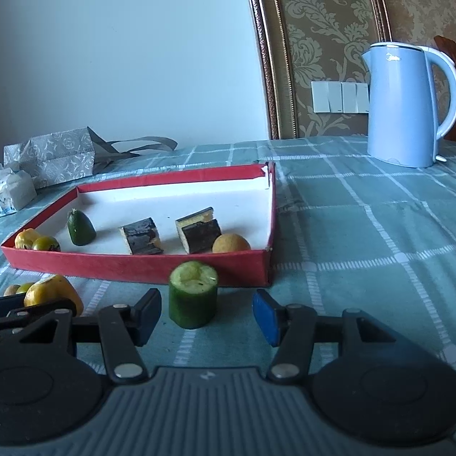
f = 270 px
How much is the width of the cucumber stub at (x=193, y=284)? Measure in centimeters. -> 3 cm
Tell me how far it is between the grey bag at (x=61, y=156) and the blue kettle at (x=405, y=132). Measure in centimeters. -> 72 cm
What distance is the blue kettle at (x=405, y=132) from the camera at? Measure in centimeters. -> 36 cm
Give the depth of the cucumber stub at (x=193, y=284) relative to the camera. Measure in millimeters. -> 152 mm
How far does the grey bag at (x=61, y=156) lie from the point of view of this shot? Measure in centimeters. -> 56 cm
